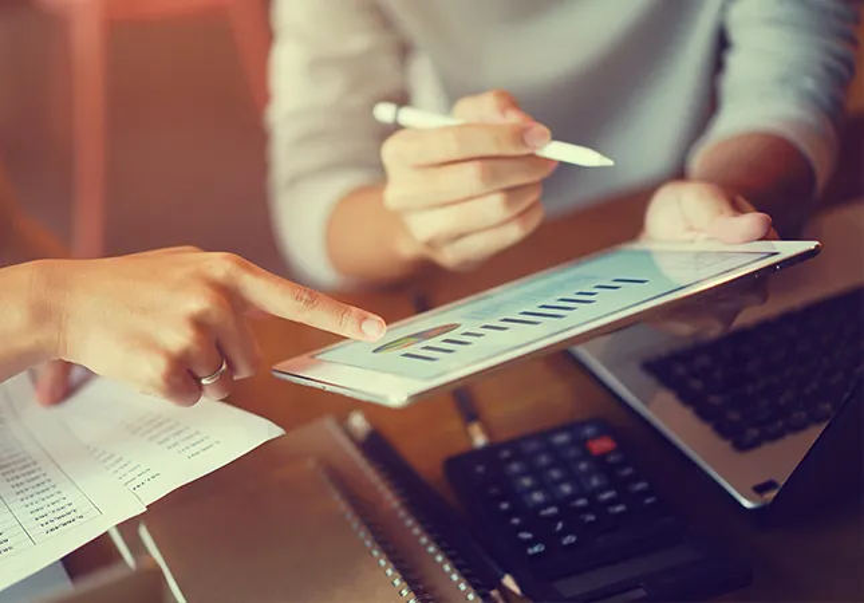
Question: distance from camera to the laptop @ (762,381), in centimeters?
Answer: Depth: 76.7 centimeters.

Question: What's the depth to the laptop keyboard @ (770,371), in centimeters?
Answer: Estimated at 77.5 centimeters.

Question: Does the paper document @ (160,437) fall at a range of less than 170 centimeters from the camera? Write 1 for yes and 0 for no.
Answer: 1

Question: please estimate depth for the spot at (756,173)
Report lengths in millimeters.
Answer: Looks like 931 millimeters.

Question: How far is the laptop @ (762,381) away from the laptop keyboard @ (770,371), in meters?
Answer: Approximately 0.011 meters.

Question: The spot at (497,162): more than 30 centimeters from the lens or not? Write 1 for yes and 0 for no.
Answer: 1

